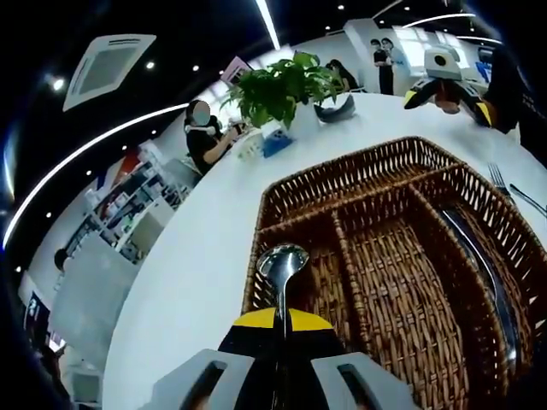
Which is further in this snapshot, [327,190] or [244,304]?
[327,190]

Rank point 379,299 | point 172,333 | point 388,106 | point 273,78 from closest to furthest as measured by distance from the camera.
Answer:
point 379,299
point 172,333
point 273,78
point 388,106

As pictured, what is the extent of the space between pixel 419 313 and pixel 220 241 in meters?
0.32

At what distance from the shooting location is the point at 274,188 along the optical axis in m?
0.25

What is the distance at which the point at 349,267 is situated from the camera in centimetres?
11.5

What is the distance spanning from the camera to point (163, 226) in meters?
2.15

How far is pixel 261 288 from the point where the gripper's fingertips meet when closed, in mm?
32

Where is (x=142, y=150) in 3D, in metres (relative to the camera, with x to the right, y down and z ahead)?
(-3.921, -1.974, 3.584)

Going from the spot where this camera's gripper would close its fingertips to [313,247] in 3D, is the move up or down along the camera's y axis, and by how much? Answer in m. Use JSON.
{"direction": "up", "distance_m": 0.023}

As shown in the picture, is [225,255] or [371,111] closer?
[225,255]

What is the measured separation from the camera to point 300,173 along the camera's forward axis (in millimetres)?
242

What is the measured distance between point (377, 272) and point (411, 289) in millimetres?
37

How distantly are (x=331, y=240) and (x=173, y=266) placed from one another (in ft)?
1.19

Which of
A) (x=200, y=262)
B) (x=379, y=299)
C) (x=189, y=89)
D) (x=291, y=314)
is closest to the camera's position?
(x=291, y=314)

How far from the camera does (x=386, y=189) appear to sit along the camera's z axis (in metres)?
0.15

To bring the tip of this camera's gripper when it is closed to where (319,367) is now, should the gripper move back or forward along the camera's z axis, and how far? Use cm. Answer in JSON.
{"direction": "back", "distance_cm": 7.3}

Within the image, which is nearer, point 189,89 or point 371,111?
point 371,111

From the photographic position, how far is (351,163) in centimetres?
22.8

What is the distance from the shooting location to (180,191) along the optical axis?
13.028ft

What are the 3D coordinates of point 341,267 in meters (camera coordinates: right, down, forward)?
(0.055, 0.044, 0.163)

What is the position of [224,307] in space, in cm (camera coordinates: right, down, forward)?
(-7.5, 10.9, 20.4)

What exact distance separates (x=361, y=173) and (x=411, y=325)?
205mm

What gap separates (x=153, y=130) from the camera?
363.0 centimetres

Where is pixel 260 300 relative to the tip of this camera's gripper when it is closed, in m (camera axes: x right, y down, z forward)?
(-0.017, 0.016, 0.018)

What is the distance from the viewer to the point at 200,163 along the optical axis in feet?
3.83

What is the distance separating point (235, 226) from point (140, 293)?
0.35 metres

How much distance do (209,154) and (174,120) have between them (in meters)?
4.53
